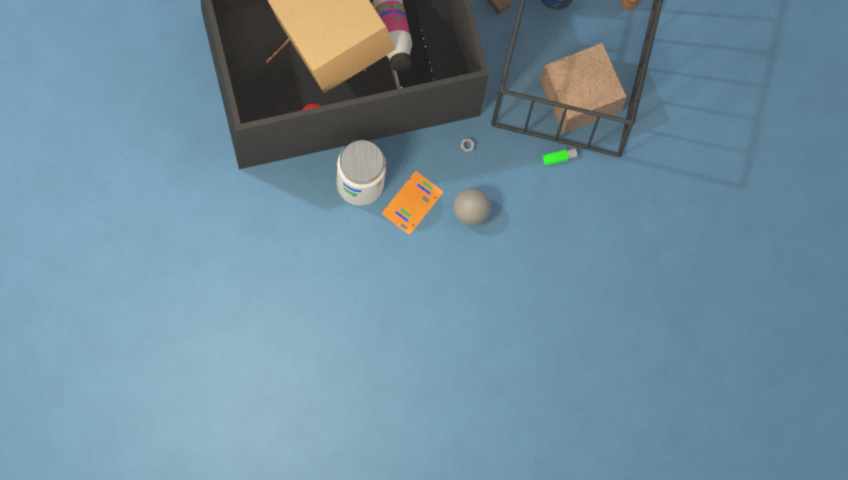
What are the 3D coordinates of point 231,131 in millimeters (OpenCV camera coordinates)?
(-291, -164, 4653)

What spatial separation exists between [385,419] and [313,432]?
0.360 feet

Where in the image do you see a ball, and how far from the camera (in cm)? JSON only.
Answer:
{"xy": [472, 206], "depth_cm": 464.1}

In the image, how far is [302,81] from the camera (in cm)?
473.1

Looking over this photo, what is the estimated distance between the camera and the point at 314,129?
15.025 ft

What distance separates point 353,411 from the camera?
461.5 cm

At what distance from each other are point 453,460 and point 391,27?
2.146 ft

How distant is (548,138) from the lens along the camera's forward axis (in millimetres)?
4722

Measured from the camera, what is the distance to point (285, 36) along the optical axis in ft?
15.575

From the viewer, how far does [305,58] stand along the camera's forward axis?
14.735 feet

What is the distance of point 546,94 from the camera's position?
15.562 ft

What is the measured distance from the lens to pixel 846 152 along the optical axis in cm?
474.5

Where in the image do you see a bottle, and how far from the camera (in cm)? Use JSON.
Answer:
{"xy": [396, 32], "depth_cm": 458.7}

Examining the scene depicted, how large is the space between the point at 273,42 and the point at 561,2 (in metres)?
0.448

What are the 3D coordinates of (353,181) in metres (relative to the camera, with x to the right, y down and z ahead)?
(-0.105, -0.087, 4.567)

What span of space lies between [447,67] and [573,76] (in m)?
0.207
